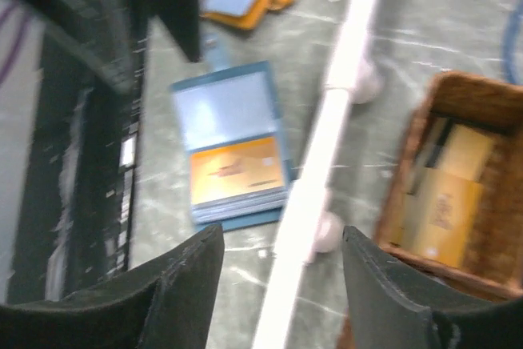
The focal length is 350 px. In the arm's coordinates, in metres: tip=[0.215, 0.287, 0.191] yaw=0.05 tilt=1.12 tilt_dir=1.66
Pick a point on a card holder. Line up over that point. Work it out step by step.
Card holder: pixel (225, 102)
Going straight down, the gripper lands at: (303, 253)
Gap right in the picture ~ -0.075 m
Gap up in the picture ~ 0.145 m
Picture right, in the arm's axes = (cos(yaw), sin(yaw)) = (cos(0.05), sin(0.05)) = (0.999, 0.050)
Picture up, in the arm's axes = (-sin(yaw), cos(yaw)) = (-0.050, 0.999)
Move = gap right * picture right + gap up * picture up = -0.075 * (0.999, 0.050) + 0.145 * (-0.050, 0.999) = (-0.082, 0.141) m
Target = tip + move = (0.215, 0.287) + (-0.082, 0.141) = (0.133, 0.428) m
Distance to move = sqrt((-0.082)**2 + 0.141**2) = 0.163 m
Lined up already (within 0.02 m)? 0.163 >= 0.02, so no
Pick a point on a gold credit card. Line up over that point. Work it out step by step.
Gold credit card: pixel (237, 170)
Going straight down, the gripper lands at: (303, 253)
Gap right in the picture ~ -0.064 m
Gap up in the picture ~ 0.080 m
Picture right, in the arm's axes = (cos(yaw), sin(yaw)) = (cos(0.05), sin(0.05)) = (0.999, 0.050)
Picture up, in the arm's axes = (-sin(yaw), cos(yaw)) = (-0.050, 0.999)
Move = gap right * picture right + gap up * picture up = -0.064 * (0.999, 0.050) + 0.080 * (-0.050, 0.999) = (-0.068, 0.077) m
Target = tip + move = (0.215, 0.287) + (-0.068, 0.077) = (0.147, 0.364) m
Distance to move = sqrt((-0.068)**2 + 0.077**2) = 0.103 m
Lined up already (within 0.02 m)? 0.103 >= 0.02, so no
